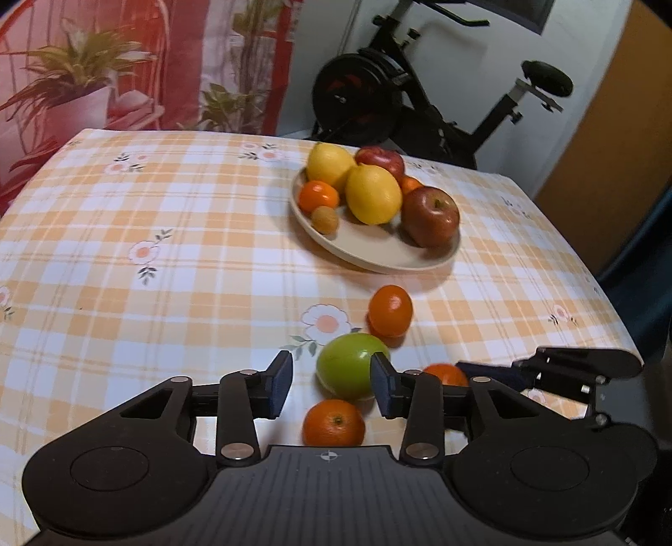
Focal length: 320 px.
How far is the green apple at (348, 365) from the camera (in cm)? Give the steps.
Real span ~ 4.3 cm
Opposite edges: (335, 395), (364, 333)
Span in pixels = sqrt((364 - 335)**2 + (395 - 333)**2) = 68 px
Distance = focal length * real span / span in pixels = 320 * 4.3 / 68 = 20.2 cm
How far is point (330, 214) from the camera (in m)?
0.296
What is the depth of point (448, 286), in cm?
30.9
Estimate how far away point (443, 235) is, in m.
0.301
